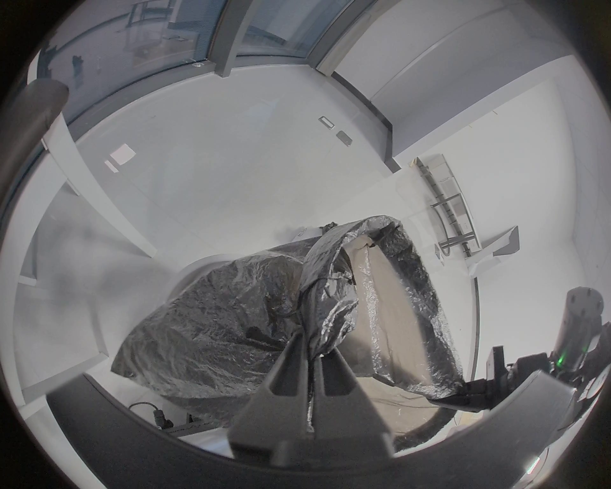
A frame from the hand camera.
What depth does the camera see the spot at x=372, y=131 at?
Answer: Looks like 145.4cm.
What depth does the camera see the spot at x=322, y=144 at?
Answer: Looks like 87.3cm.
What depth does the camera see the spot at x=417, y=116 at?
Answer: Looks like 129.3cm.
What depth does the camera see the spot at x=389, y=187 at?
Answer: Looks like 118.2cm.
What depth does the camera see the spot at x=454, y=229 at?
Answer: Looks like 229.2cm.
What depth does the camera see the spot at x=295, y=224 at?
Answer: Looks like 61.2cm.
